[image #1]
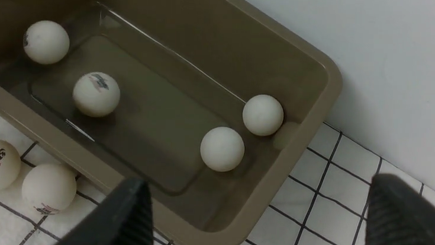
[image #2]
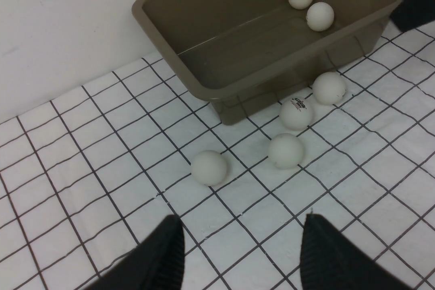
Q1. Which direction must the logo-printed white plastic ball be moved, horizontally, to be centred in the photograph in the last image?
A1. Left.

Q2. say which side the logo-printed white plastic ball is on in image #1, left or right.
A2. Left.

